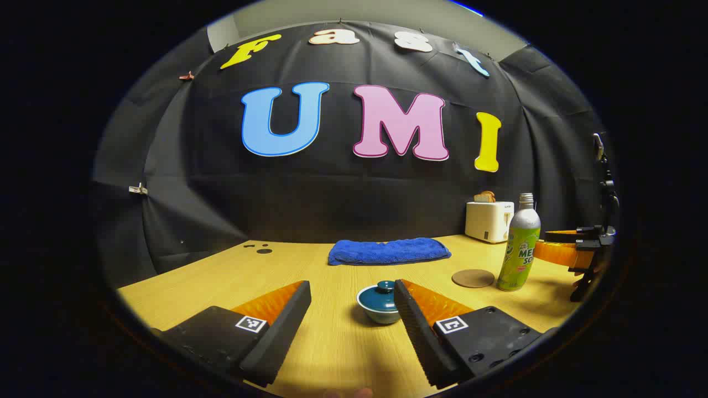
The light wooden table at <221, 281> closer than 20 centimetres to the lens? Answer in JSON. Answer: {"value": false}
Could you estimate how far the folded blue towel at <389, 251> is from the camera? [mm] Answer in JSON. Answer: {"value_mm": 514}
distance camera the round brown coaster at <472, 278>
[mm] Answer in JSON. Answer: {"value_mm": 292}
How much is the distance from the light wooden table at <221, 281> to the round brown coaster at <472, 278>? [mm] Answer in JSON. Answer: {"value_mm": 541}
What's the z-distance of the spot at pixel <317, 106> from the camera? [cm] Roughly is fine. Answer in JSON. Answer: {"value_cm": 53}
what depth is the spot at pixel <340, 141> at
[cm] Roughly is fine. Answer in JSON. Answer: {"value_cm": 58}
